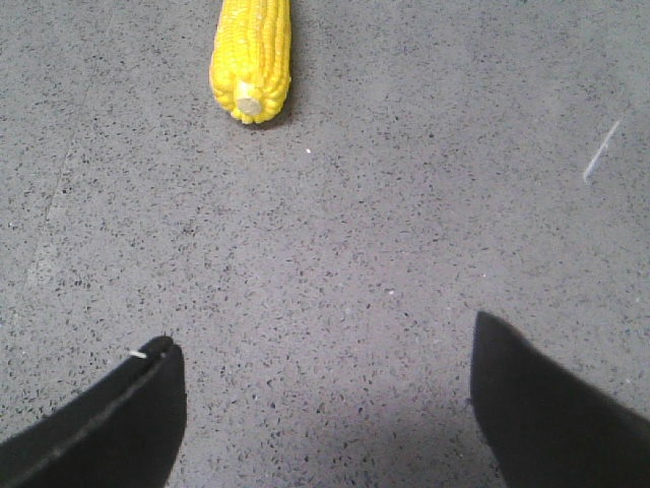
**Question:** Estimate the true distance between the spot at pixel x=542, y=73 and the spot at pixel x=398, y=347. Give it in meters. Tell me briefly.
**Answer:** Just about 0.241 m.

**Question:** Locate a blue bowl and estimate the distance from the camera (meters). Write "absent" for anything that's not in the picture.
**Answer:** absent

**Question:** From where this photo was taken, how far away is the corn seen at x=251, y=59 (meters)? Tell me briefly. Write "absent" for anything that's not in the picture.
**Answer:** Roughly 0.307 m from the viewpoint.

**Question:** From this vantage point, how far off is the spot at pixel x=310, y=220 (meters)? Tell me briefly.
**Answer:** Somewhere near 0.299 m.

